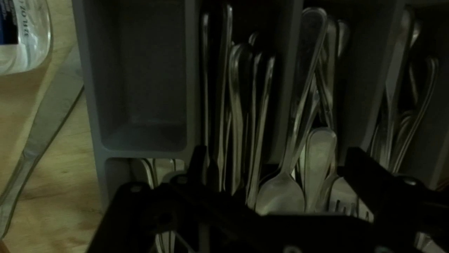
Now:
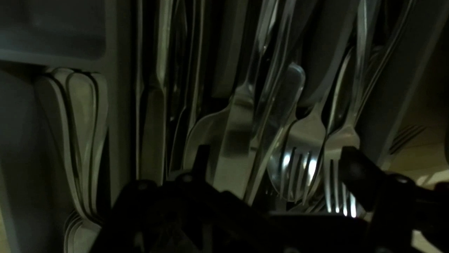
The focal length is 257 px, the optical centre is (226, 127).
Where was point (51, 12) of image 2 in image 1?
[142, 111]
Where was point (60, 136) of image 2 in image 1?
hidden
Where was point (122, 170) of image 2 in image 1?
hidden
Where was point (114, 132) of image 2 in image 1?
hidden
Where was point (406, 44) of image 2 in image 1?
[434, 110]
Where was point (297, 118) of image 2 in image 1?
[338, 175]
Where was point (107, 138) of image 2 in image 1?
hidden
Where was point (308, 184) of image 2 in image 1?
hidden
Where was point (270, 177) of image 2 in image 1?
hidden
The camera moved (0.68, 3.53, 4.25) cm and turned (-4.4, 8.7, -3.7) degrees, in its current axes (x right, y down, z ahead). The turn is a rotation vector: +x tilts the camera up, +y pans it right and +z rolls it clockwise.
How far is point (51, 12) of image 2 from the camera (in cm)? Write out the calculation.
Match in image 1: (142, 111)
Lens distortion: small
Corrected for the turn = (142, 111) rotated by (4.4, -8.7, 3.7) degrees = (97, 82)
Disparity in y = 82 - 12 = 70 px
Pixels from centre = 82 - 127 = -45 px
Depth = (focal length * move down - pixels from centre * move ahead) / disparity = (257 * 3.53 - (-45) * 4.25) / 70 = (907.21 - (-191.25)) / 70 = 1098.46 / 70 = 15.7 cm
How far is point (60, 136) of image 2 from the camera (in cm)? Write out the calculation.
Match in image 1: hidden, so can't triangulate
Estimated depth ≈ 17.6 cm
